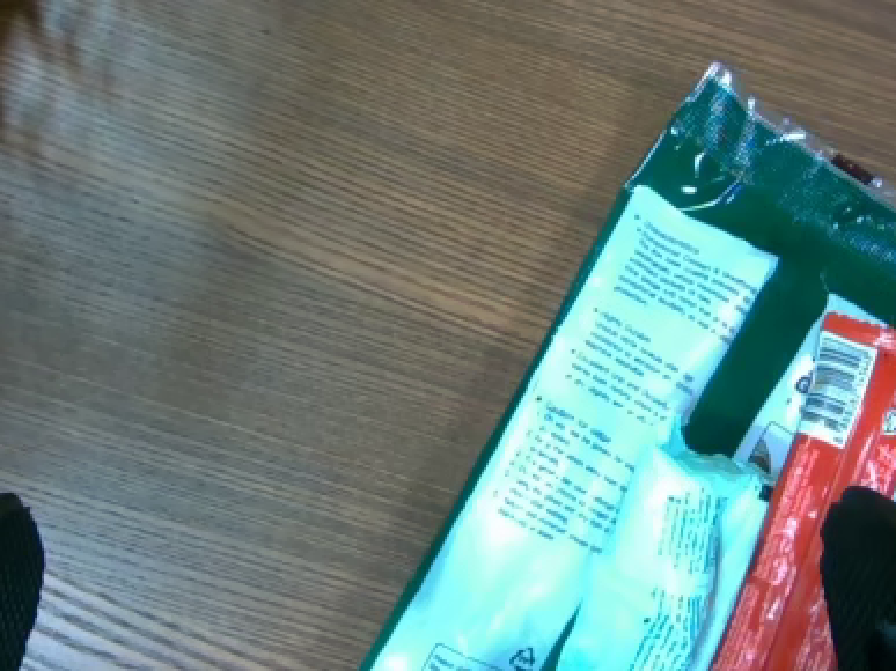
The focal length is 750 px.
Input: How far away along the pointing direction is the green pack from the gripper fingertips?
Output: Roughly 159 millimetres
Input: How far away along the pointing direction is the red packet from the gripper fingertips?
Output: Roughly 130 millimetres
Input: What direction, left or right, puts the gripper in line with the red packet?
Output: Right
Input: In image terms, is the green pack left of the end effector? Write 1 for yes and 0 for no.
Output: 0
